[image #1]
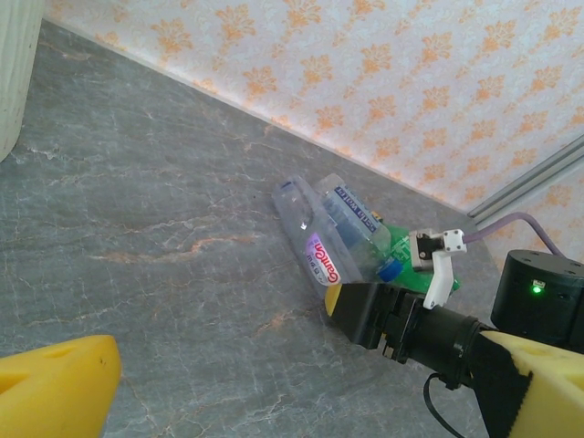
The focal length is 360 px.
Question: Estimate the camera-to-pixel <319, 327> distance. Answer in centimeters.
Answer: Roughly 39.9 centimetres.

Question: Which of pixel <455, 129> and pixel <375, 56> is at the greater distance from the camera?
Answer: Pixel <455, 129>.

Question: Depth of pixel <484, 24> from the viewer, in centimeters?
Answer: Roughly 53.8 centimetres.

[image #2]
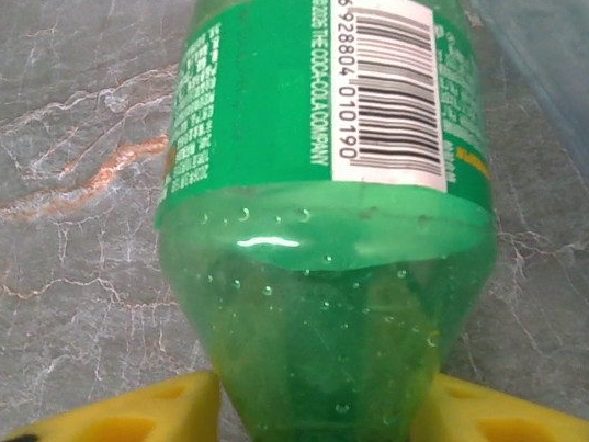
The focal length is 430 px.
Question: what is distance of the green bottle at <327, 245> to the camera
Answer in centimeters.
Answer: Roughly 5.6 centimetres.

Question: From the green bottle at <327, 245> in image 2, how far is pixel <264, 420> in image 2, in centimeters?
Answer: Roughly 3.3 centimetres.

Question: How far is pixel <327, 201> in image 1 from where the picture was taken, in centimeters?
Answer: Roughly 45.7 centimetres.

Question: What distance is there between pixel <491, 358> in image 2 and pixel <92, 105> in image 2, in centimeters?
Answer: Roughly 15.1 centimetres.

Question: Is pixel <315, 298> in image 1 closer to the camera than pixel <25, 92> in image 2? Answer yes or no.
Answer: No.

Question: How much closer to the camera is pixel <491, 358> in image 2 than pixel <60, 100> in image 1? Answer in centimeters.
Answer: 28.5 centimetres.

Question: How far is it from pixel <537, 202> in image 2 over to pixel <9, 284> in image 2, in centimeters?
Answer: Roughly 16.2 centimetres.

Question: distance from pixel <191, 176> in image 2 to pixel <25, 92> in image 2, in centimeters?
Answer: Roughly 14.2 centimetres.

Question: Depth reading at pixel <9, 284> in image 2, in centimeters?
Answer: Roughly 14.5 centimetres.

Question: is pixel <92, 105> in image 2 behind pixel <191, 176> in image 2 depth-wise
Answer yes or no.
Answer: Yes.

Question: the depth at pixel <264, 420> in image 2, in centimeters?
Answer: Roughly 6.8 centimetres.

